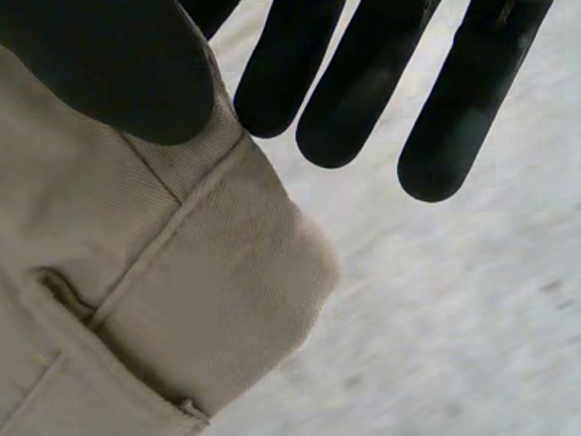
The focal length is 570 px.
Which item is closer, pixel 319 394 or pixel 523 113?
pixel 319 394

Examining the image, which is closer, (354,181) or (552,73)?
(354,181)

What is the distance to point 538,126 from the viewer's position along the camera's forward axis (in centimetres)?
75.2

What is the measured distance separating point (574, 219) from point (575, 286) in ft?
0.28

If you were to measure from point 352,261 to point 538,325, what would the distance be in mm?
218

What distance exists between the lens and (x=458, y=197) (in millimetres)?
688

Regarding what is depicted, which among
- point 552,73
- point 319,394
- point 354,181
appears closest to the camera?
point 319,394

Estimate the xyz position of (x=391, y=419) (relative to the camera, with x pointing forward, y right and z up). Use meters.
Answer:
(0.580, 0.099, -0.198)

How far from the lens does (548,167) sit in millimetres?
732

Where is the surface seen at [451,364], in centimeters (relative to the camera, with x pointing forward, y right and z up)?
(61.4, 16.7, -15.2)

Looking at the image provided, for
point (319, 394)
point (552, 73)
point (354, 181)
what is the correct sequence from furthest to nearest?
point (552, 73) → point (354, 181) → point (319, 394)

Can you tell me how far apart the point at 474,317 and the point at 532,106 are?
1.013ft

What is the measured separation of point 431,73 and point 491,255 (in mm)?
249

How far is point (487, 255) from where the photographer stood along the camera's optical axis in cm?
66.9

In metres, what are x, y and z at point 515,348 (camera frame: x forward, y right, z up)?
(0.635, 0.241, -0.139)

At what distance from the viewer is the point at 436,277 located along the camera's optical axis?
0.65 meters

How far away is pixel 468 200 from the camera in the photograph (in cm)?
68.8

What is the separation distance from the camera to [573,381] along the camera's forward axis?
63.6 centimetres

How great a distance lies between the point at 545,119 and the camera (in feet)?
2.49

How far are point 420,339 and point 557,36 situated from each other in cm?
50.0

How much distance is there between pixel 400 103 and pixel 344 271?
237 mm

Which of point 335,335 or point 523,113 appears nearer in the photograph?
point 335,335

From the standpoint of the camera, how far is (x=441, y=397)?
599 mm
